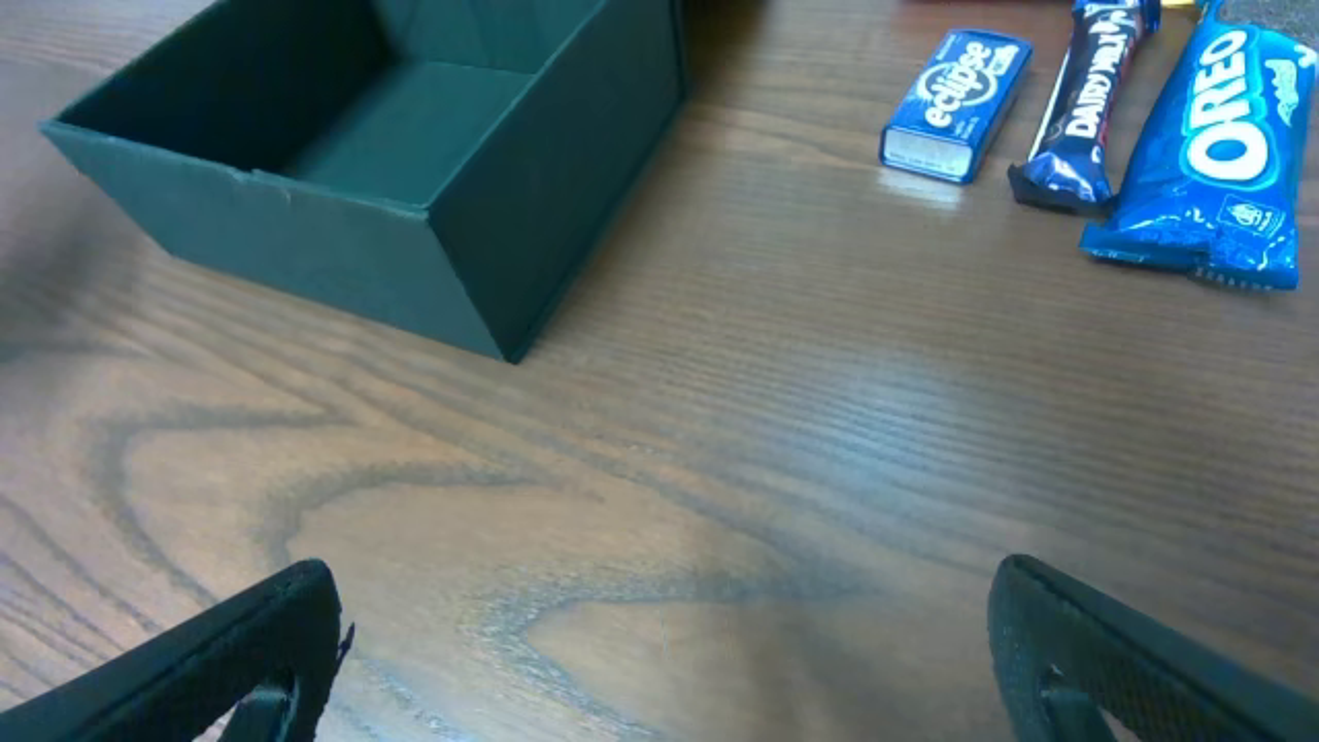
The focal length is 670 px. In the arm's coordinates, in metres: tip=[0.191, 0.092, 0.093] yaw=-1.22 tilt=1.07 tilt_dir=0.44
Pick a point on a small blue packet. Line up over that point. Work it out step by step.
Small blue packet: at (1202, 223)
Going straight down, the gripper lands at: (715, 728)
Gap right in the picture ≈ 0.171 m
Gap up in the picture ≈ 0.143 m
Picture right, in the arm's axes = (cos(yaw), sin(yaw)) = (cos(-1.22), sin(-1.22)) = (0.344, -0.939)
Picture up, in the arm's axes = (-sin(yaw), cos(yaw)) = (0.939, 0.344)
Move = gap right · picture right + gap up · picture up = 0.171 · (0.344, -0.939) + 0.143 · (0.939, 0.344) = (0.193, -0.111) m
Goal = tip + move = (0.191, 0.092) + (0.193, -0.111) = (0.384, -0.019) m
Distance to move = √(0.193² + (-0.111)²) = 0.223 m
Already lined up (within 0.02 m)? 0.223 ≥ 0.02, so no
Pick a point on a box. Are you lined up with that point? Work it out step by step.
Box: at (378, 153)
Going straight down, the gripper lands at: (715, 728)
Gap right in the picture ≈ -0.164 m
Gap up in the picture ≈ 0.269 m
Picture right, in the arm's axes = (cos(yaw), sin(yaw)) = (cos(-1.22), sin(-1.22)) = (0.344, -0.939)
Picture up, in the arm's axes = (-sin(yaw), cos(yaw)) = (0.939, 0.344)
Move = gap right · picture right + gap up · picture up = -0.164 · (0.344, -0.939) + 0.269 · (0.939, 0.344) = (0.196, 0.247) m
Goal = tip + move = (0.191, 0.092) + (0.196, 0.247) = (0.387, 0.339) m
Distance to move = √(0.196² + 0.247²) = 0.315 m
Lined up (within 0.02 m)? 0.315 ≥ 0.02, so no
